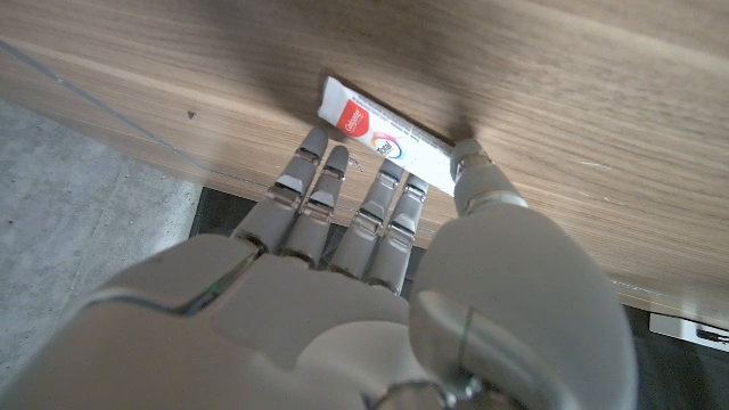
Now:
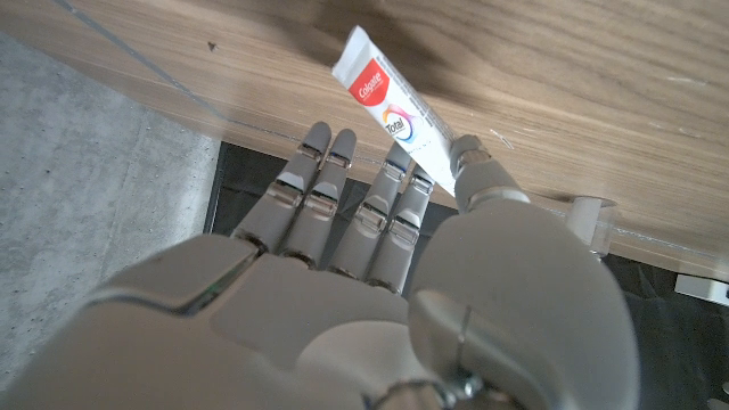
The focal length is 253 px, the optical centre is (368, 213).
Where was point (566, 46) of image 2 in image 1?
[496, 136]
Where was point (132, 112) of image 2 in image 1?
[112, 160]
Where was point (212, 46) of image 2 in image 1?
[192, 114]
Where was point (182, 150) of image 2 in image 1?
[161, 196]
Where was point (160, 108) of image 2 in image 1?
[141, 157]
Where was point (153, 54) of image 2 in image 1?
[135, 116]
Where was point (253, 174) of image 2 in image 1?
[233, 218]
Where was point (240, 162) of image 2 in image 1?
[221, 207]
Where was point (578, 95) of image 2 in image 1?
[516, 169]
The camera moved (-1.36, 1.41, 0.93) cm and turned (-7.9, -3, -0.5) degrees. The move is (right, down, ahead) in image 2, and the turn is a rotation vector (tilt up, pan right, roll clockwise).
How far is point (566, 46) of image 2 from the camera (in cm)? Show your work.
Match in image 1: (496, 136)
Lens distortion: small, but non-square pixels can throw off triangulation
Depth ≈ 11.0 cm
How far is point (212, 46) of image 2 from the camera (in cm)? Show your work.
Match in image 1: (192, 114)
Lens distortion: small, but non-square pixels can throw off triangulation
Depth ≈ 19.6 cm
